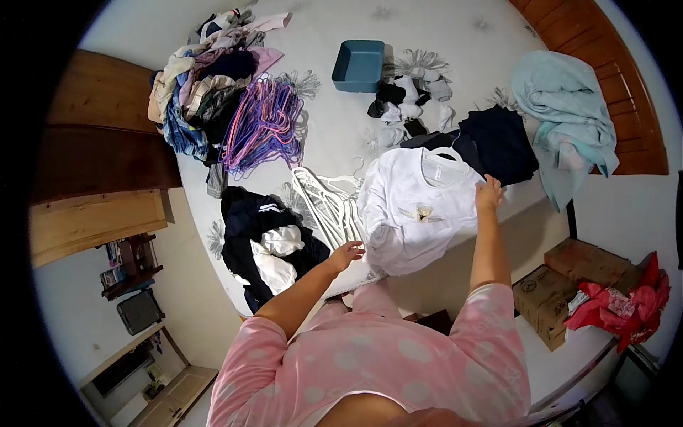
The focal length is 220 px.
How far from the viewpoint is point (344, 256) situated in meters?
0.56

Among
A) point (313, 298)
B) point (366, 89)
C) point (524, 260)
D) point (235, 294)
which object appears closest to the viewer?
point (313, 298)

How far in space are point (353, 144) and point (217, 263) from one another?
0.89 metres

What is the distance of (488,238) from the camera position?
0.44 metres

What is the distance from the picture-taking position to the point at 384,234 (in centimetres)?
80.2

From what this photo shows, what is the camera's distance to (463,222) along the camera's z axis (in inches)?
29.50

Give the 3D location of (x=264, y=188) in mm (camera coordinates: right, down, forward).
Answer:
(-405, -135, 841)

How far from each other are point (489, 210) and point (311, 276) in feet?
1.56

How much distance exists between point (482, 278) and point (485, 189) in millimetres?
291

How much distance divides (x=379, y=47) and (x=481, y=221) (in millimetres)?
768

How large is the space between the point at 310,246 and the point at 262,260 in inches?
8.12

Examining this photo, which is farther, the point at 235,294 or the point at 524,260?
the point at 524,260

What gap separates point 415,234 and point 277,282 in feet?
1.81

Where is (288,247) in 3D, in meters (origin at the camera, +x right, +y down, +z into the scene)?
(-0.272, 0.098, 0.776)

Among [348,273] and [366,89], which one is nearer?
[366,89]

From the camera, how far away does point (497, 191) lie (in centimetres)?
54.7

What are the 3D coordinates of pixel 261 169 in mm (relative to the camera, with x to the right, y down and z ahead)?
(-423, -216, 837)

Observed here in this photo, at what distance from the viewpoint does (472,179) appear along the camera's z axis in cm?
65.8

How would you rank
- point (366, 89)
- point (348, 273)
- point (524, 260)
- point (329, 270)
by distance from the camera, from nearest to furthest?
point (329, 270) → point (366, 89) → point (348, 273) → point (524, 260)

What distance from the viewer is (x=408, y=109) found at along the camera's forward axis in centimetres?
72.2

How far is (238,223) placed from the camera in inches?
30.92

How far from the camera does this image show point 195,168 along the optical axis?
0.84 metres
